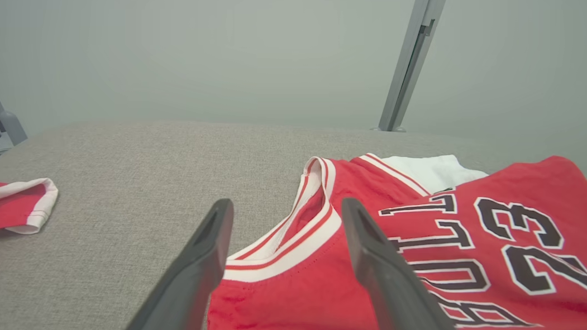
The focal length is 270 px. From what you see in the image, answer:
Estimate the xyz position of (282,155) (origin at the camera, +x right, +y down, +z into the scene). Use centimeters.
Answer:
(-1.2, -1.1, 33.1)

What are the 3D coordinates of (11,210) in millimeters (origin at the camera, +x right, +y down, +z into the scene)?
(-224, 35, 206)

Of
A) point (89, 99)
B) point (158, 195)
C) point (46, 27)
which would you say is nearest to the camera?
point (158, 195)

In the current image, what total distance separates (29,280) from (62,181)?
0.393 feet

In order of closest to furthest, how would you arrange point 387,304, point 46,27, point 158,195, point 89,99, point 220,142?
1. point 387,304
2. point 158,195
3. point 220,142
4. point 46,27
5. point 89,99

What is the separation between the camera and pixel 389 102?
0.712 metres

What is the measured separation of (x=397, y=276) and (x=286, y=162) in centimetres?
25.4

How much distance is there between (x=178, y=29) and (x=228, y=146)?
1.275 feet

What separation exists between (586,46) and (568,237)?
0.785 metres

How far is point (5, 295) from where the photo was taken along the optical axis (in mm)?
164

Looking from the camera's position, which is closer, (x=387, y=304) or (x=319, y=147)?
(x=387, y=304)

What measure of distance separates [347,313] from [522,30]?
823mm

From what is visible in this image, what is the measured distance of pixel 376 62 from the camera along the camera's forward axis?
0.657m

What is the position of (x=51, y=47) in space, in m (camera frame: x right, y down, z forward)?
(-0.518, -0.252, 0.585)

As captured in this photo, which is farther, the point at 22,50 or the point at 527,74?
the point at 527,74

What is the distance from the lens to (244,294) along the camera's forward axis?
0.158 metres

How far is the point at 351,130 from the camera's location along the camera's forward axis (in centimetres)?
43.1

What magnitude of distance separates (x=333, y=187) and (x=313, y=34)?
0.475 metres

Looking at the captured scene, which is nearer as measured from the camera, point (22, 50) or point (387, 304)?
point (387, 304)

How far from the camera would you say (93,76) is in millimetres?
623

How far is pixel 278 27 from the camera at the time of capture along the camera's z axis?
1.981 feet

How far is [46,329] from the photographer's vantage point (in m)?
0.148

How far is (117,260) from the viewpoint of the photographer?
191mm
